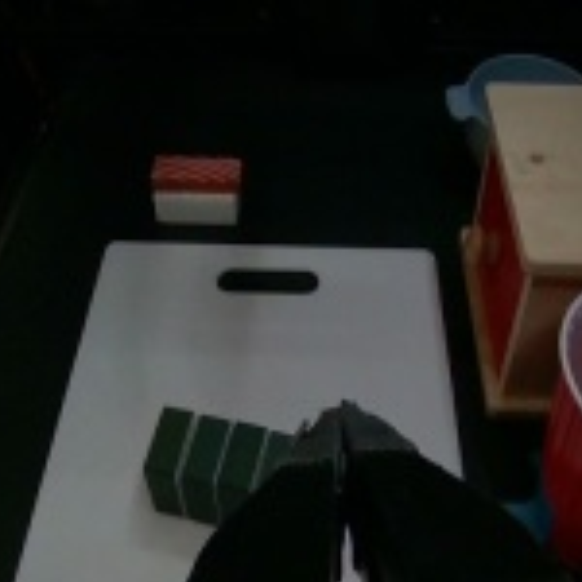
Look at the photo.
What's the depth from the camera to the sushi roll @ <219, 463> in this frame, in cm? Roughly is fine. 37 centimetres
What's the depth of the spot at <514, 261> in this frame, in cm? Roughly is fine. 41 centimetres
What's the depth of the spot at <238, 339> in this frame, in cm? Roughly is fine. 48 centimetres
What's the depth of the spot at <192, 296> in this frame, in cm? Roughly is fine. 51 centimetres
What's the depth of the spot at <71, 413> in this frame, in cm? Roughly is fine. 44 centimetres
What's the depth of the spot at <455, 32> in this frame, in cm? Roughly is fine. 80 centimetres
